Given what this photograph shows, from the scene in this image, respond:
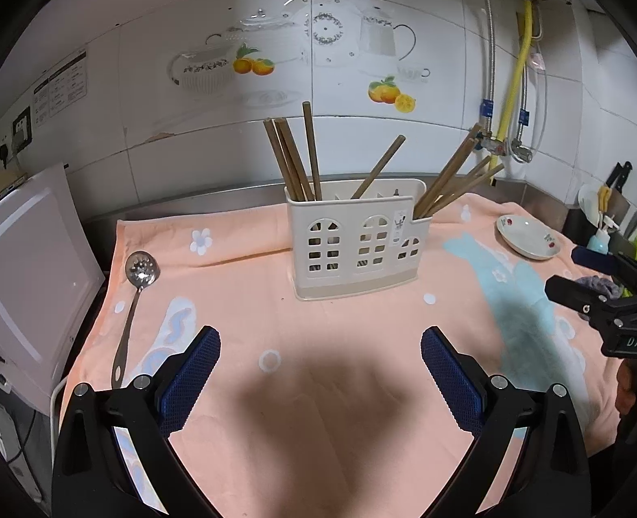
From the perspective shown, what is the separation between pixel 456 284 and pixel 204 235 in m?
0.423

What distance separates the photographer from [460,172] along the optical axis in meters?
0.486

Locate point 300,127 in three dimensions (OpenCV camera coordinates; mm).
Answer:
(-29, -216, 373)

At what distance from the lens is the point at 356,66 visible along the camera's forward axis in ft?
1.066

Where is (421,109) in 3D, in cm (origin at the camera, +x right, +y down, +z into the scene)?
(19.6, -28.5, 38.9)

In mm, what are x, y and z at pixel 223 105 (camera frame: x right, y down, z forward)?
(-149, -240, 320)

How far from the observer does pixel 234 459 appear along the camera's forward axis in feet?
0.532

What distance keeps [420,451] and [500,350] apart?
0.568ft

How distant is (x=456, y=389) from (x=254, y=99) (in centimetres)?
42.0

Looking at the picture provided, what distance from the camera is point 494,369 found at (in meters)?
0.226

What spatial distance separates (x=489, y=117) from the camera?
383mm

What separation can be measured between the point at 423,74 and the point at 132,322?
649 millimetres

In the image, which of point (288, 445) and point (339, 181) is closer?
point (288, 445)

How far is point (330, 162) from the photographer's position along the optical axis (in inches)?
16.53

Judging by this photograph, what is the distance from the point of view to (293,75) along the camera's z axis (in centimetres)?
31.7

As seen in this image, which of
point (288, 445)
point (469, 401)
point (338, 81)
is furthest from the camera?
point (338, 81)

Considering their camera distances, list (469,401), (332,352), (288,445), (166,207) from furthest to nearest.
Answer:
1. (166,207)
2. (332,352)
3. (288,445)
4. (469,401)

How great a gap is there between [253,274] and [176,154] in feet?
0.796

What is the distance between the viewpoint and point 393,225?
0.295 metres

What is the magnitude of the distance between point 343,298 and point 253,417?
0.639ft

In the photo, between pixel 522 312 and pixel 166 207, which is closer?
pixel 522 312

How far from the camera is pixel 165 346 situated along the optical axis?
0.264m

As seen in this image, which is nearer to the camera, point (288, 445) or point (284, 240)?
point (288, 445)
